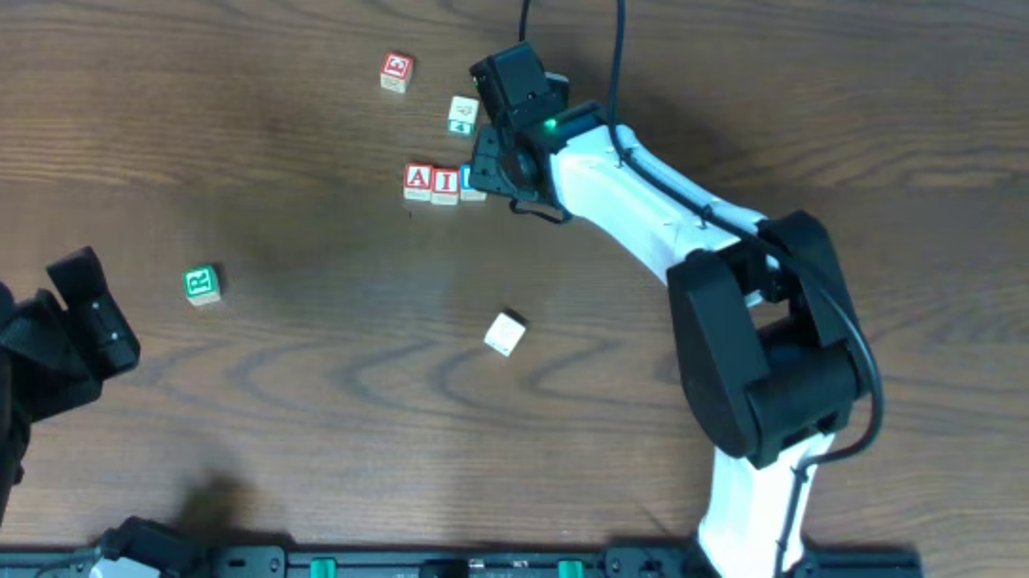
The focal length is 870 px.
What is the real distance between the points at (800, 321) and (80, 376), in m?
0.412
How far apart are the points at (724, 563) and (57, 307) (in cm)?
51.8
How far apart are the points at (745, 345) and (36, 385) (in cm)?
37.8
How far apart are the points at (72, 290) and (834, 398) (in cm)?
42.9
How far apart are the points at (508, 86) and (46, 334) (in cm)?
42.9
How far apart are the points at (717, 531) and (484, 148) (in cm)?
39.9
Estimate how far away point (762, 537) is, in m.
0.609
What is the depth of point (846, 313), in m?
0.499
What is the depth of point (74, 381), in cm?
43.8
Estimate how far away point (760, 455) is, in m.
0.510
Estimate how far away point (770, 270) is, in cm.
52.5
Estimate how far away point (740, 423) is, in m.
0.490
